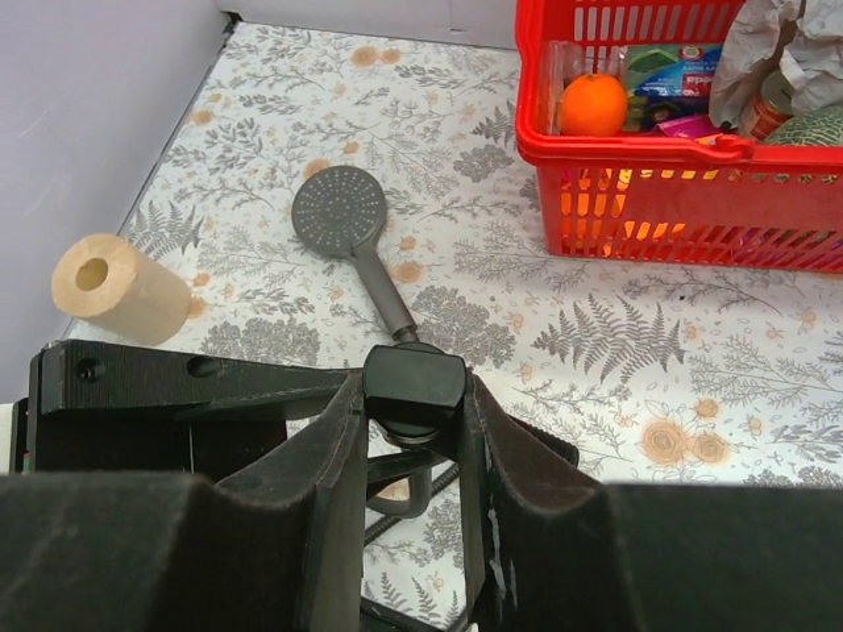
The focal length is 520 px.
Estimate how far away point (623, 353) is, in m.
0.550
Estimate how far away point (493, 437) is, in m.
0.096
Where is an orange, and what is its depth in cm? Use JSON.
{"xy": [593, 108], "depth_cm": 53.9}
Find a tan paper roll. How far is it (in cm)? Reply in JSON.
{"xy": [109, 286], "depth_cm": 56.0}
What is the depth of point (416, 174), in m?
0.670
